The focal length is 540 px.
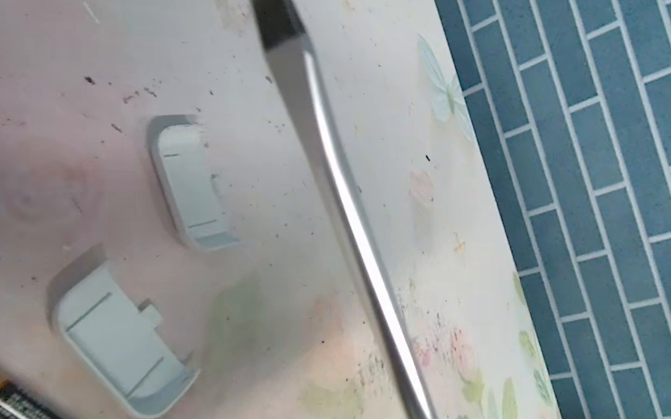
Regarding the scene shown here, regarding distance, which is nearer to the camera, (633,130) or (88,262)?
(88,262)

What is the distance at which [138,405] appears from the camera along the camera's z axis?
0.229m

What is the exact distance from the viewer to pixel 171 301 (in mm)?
253

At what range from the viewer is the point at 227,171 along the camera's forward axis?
0.967 ft

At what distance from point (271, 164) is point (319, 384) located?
117mm

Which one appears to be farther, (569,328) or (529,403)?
(569,328)

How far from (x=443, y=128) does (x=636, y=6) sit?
0.243 m

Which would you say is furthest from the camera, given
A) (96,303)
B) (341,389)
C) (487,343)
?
(487,343)

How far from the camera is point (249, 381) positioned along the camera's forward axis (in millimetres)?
271

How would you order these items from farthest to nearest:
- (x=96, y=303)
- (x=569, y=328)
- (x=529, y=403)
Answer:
(x=569, y=328)
(x=529, y=403)
(x=96, y=303)

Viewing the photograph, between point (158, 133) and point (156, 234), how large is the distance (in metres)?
0.045

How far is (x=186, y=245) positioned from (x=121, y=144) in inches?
1.91

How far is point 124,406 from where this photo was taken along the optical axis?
224 millimetres

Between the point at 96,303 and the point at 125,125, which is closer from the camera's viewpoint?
the point at 96,303

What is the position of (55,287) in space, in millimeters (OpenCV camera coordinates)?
(-97, 26, 220)

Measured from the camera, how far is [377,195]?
0.393 m

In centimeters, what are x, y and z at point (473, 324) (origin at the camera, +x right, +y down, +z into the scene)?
(12.1, 9.4, 45.6)

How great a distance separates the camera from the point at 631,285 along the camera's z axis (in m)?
0.555

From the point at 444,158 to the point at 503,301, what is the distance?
0.147 m

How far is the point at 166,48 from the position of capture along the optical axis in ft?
0.940

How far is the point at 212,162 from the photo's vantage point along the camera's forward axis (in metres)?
0.289

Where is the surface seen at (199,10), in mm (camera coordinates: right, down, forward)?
(-69, -99, 311)

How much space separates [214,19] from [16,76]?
0.366 feet
